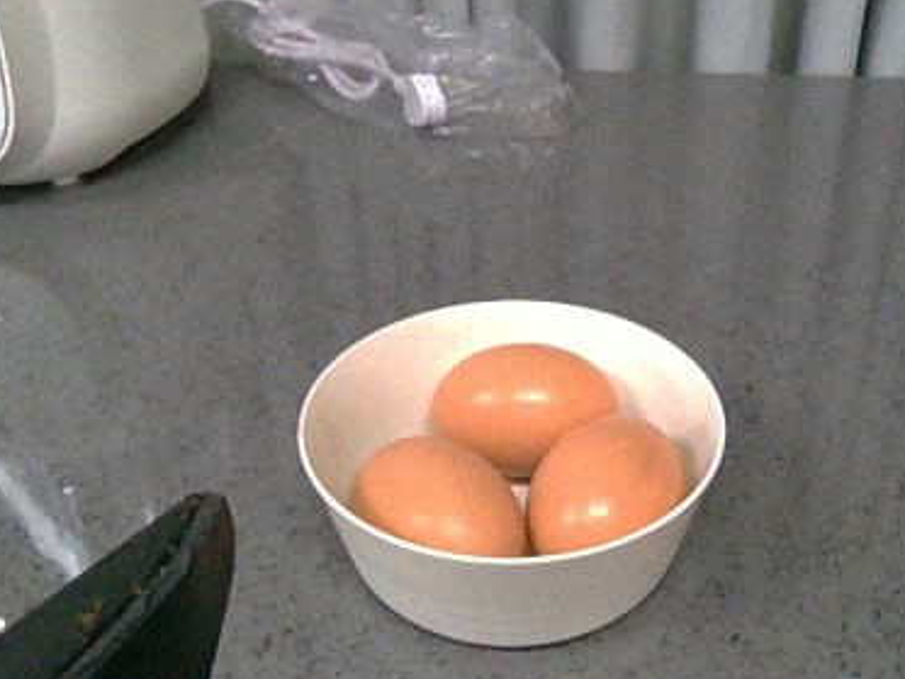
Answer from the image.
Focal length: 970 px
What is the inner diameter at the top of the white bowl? About 4 in
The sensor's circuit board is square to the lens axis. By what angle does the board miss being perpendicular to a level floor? About 32 deg
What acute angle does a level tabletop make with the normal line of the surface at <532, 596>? About 15 deg
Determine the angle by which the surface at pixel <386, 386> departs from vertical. About 24 deg
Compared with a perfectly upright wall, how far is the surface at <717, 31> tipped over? About 0 deg
